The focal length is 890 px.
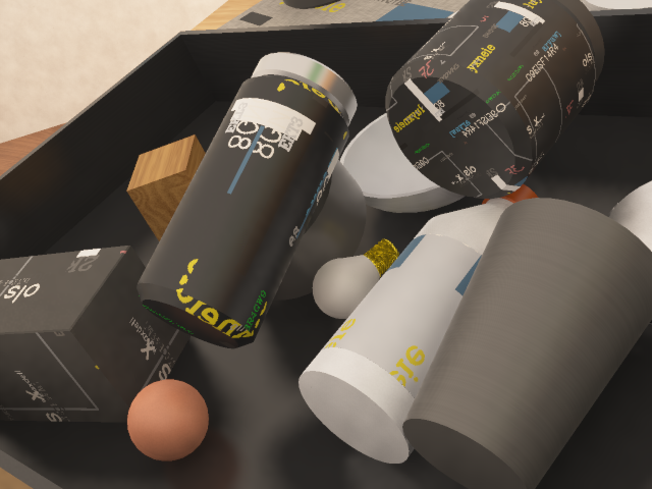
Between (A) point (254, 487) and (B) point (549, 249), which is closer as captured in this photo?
(B) point (549, 249)

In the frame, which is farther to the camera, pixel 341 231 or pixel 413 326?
pixel 341 231

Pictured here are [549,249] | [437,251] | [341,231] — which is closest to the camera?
[549,249]

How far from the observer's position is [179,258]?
0.429 meters

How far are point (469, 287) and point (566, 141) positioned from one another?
0.731ft

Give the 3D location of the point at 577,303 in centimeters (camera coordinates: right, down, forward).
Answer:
(10.0, 2.3, 35.4)

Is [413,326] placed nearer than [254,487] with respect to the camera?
Yes

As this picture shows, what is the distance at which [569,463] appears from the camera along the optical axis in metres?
0.383

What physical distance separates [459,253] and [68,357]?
0.225m

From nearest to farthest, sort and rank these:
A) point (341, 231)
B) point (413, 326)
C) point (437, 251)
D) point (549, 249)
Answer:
point (549, 249)
point (413, 326)
point (437, 251)
point (341, 231)

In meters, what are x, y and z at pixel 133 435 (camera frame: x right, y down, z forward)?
(-0.100, 0.099, 0.461)

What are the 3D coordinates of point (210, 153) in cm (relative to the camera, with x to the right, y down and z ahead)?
(-6.0, -4.7, 46.1)

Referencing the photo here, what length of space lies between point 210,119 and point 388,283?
1.423 feet

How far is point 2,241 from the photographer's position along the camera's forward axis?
70.9cm

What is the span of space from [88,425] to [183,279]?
163mm

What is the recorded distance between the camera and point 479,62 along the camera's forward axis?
42.4cm

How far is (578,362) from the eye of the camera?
349 mm

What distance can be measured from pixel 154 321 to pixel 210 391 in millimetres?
57

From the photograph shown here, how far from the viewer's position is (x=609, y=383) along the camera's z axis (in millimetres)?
407

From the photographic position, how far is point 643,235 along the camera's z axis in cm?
42.2

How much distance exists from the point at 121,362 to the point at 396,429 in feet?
0.622

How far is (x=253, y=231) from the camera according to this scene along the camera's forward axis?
0.436 meters

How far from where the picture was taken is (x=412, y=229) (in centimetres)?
56.0
